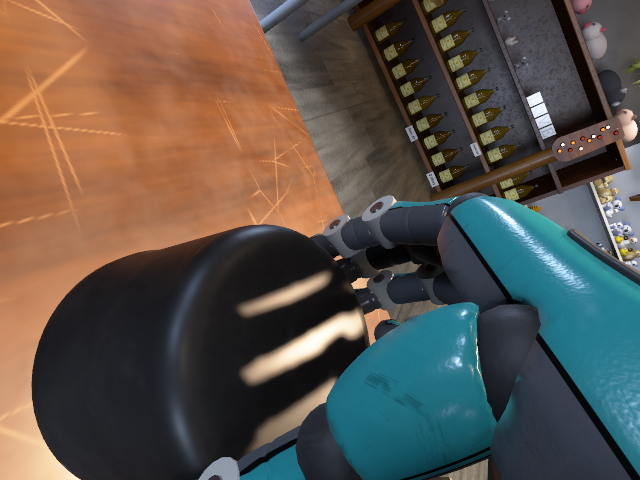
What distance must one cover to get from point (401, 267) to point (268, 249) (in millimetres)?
2860

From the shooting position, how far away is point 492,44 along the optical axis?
414.9cm

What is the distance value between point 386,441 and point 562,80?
15.879 ft

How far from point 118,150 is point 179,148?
0.220ft

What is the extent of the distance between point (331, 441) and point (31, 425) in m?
0.242

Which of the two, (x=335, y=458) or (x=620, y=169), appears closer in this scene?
(x=335, y=458)

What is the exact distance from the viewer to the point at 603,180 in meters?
4.051

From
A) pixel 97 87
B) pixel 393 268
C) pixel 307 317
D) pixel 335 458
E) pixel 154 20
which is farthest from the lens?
pixel 393 268

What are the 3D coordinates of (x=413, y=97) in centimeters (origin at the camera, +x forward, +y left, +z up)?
(453.0, -98.5, 150.1)

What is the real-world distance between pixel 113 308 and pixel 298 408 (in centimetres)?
4.9

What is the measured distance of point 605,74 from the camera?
3.469 metres

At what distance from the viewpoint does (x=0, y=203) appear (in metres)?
0.256

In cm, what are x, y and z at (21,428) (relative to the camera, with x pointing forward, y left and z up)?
(22.8, 15.8, -10.0)

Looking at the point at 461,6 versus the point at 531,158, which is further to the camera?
the point at 461,6

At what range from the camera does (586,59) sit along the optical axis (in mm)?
3361

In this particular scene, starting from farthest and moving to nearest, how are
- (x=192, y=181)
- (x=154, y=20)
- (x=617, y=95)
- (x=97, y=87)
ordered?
(x=617, y=95) > (x=154, y=20) > (x=192, y=181) > (x=97, y=87)

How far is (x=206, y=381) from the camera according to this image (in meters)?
0.083

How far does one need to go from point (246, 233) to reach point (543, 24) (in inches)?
188.66

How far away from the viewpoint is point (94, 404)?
0.313 feet

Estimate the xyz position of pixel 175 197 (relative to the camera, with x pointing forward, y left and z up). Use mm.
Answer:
(375, 126, 37)

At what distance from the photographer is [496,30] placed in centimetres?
350.9

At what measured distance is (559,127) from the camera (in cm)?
419.3
